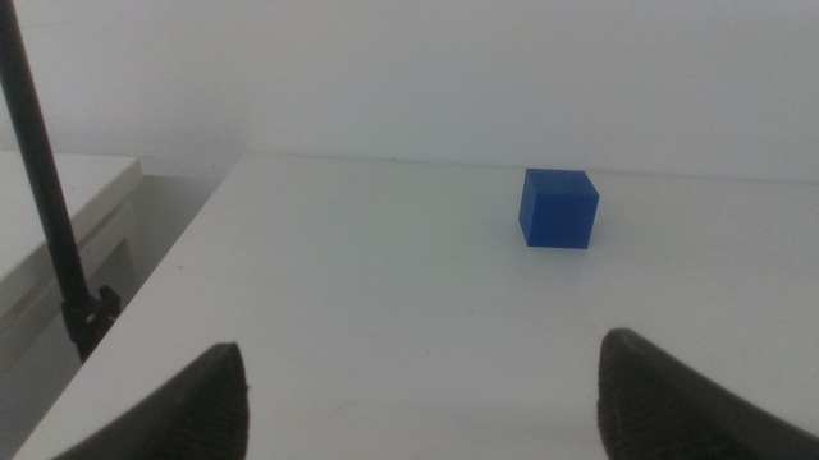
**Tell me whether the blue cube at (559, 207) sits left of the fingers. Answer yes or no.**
No

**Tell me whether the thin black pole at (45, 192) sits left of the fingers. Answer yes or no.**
Yes

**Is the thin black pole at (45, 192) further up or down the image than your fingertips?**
The thin black pole at (45, 192) is further up in the image.

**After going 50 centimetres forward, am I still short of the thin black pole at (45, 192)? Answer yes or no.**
No

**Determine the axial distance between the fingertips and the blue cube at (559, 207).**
13.4 inches more.

